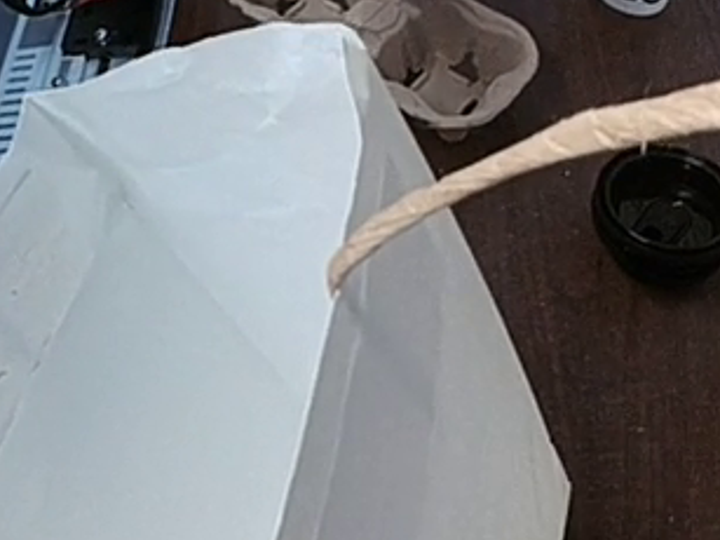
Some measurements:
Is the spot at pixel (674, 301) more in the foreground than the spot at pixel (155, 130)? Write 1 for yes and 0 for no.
0
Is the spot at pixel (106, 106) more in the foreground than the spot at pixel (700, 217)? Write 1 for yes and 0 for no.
1
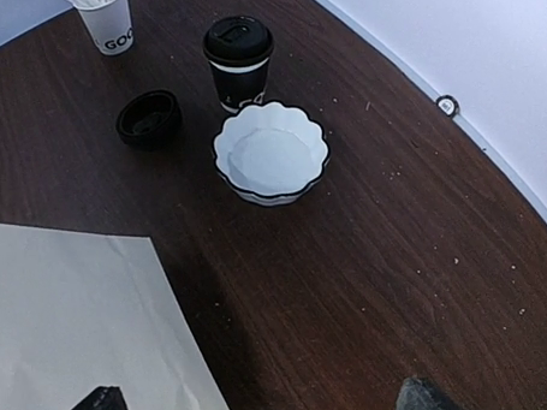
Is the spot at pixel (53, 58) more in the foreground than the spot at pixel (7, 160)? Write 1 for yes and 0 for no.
0
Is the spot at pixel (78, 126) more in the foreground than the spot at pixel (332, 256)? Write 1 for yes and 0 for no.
0
